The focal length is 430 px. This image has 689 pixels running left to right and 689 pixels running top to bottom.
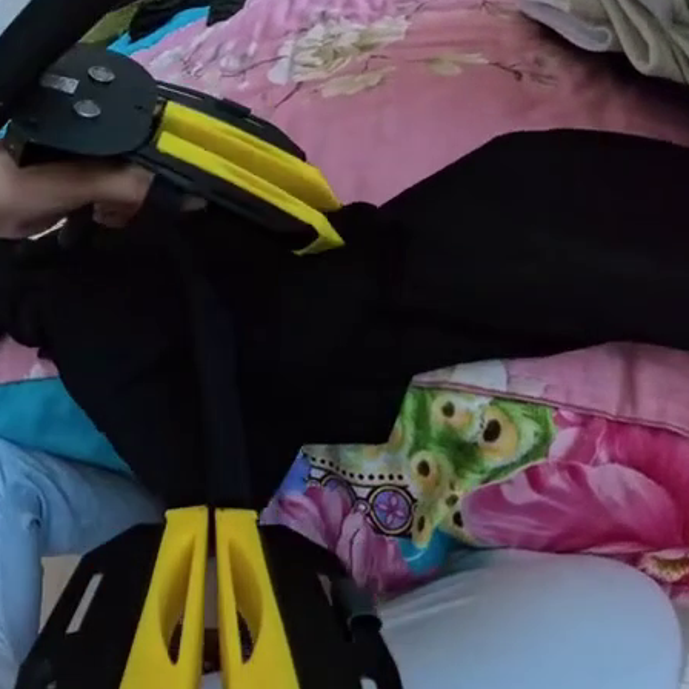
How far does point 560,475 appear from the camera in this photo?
0.253 meters

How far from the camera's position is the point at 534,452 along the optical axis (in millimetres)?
258

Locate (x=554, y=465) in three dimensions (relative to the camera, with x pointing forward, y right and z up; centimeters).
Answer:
(25.4, 13.1, -6.2)

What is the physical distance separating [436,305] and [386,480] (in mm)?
122

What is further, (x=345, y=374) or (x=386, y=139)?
(x=386, y=139)

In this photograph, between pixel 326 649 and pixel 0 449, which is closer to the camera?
pixel 326 649

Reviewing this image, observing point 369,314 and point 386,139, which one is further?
point 386,139

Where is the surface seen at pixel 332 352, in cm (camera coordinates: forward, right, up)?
(27.2, -0.7, -0.5)

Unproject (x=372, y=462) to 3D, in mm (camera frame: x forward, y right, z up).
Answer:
(301, 21, -80)

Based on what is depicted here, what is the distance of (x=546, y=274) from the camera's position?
25.9cm

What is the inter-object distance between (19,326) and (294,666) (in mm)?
551

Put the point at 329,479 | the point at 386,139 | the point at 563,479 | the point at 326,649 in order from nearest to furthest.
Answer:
the point at 326,649
the point at 563,479
the point at 329,479
the point at 386,139

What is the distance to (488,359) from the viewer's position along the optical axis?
0.271 meters

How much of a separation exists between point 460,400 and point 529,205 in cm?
13.8

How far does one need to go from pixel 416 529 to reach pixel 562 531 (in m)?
0.101

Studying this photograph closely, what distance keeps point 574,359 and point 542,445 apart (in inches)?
2.15

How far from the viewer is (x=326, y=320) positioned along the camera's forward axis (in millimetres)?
271

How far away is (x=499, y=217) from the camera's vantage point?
28.7 cm

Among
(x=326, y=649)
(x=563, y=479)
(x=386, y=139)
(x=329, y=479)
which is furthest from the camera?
(x=386, y=139)

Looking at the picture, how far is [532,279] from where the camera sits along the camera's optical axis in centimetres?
26.1

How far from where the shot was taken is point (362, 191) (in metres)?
0.365

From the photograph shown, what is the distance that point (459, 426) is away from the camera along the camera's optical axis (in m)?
0.275

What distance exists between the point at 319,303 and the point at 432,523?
16.1 cm
